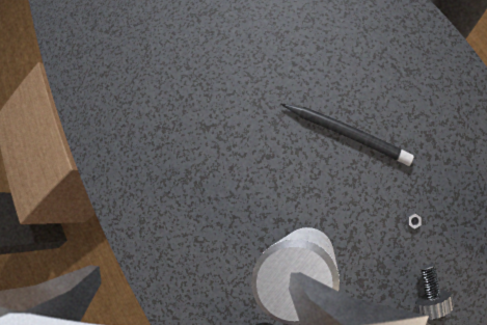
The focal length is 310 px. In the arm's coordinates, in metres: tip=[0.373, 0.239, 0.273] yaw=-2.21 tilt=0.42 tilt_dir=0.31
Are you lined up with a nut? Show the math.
Nut: at (409, 220)
Where the gripper would land: (266, 242)
Error right in the image ≈ 0.145 m
Error up in the image ≈ 0.025 m
Image right, in the arm's axes = (cos(yaw), sin(yaw)) = (cos(-2.21), sin(-2.21)) = (-0.597, -0.803)
Image up, in the arm's axes = (-sin(yaw), cos(yaw)) = (0.803, -0.597)
Move = error right * image right + error up * image up = 0.145 * (-0.597, -0.803) + 0.025 * (0.803, -0.597) = (-0.066, -0.131) m
Goal = tip + move = (0.373, 0.239) + (-0.066, -0.131) = (0.307, 0.108) m
Length of the move = sqrt((-0.066)^2 + (-0.131)^2) = 0.147 m
Lined up (within 0.02 m)? 0.147 >= 0.02, so no
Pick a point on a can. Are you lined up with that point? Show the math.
Can: at (288, 261)
Where the gripper would land: (266, 242)
Error right in the image ≈ 0.039 m
Error up in the image ≈ 0.004 m
Image right, in the arm's axes = (cos(yaw), sin(yaw)) = (cos(-2.21), sin(-2.21)) = (-0.597, -0.803)
Image up, in the arm's axes = (-sin(yaw), cos(yaw)) = (0.803, -0.597)
Move = error right * image right + error up * image up = 0.039 * (-0.597, -0.803) + 0.004 * (0.803, -0.597) = (-0.020, -0.034) m
Goal = tip + move = (0.373, 0.239) + (-0.020, -0.034) = (0.353, 0.205) m
Length of the move = sqrt((-0.020)^2 + (-0.034)^2) = 0.039 m
Lined up (within 0.02 m)? 0.039 >= 0.02, so no
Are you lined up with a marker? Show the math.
Marker: at (352, 133)
Where the gripper would land: (266, 242)
Error right in the image ≈ 0.087 m
Error up in the image ≈ 0.109 m
Image right, in the arm's axes = (cos(yaw), sin(yaw)) = (cos(-2.21), sin(-2.21)) = (-0.597, -0.803)
Image up, in the arm's axes = (-sin(yaw), cos(yaw)) = (0.803, -0.597)
Move = error right * image right + error up * image up = 0.087 * (-0.597, -0.803) + 0.109 * (0.803, -0.597) = (0.036, -0.135) m
Goal = tip + move = (0.373, 0.239) + (0.036, -0.135) = (0.409, 0.104) m
Length of the move = sqrt(0.036^2 + (-0.135)^2) = 0.140 m
Lined up (within 0.02 m)? 0.140 >= 0.02, so no
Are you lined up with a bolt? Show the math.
Bolt: at (433, 298)
Where the gripper would land: (266, 242)
Error right in the image ≈ 0.171 m
Error up in the image ≈ -0.047 m
Image right, in the arm's axes = (cos(yaw), sin(yaw)) = (cos(-2.21), sin(-2.21)) = (-0.597, -0.803)
Image up, in the arm's axes = (-sin(yaw), cos(yaw)) = (0.803, -0.597)
Move = error right * image right + error up * image up = 0.171 * (-0.597, -0.803) + (-0.047) * (0.803, -0.597) = (-0.140, -0.109) m
Goal = tip + move = (0.373, 0.239) + (-0.140, -0.109) = (0.233, 0.130) m
Length of the move = sqrt((-0.140)^2 + (-0.109)^2) = 0.177 m
Lined up (within 0.02 m)? 0.177 >= 0.02, so no
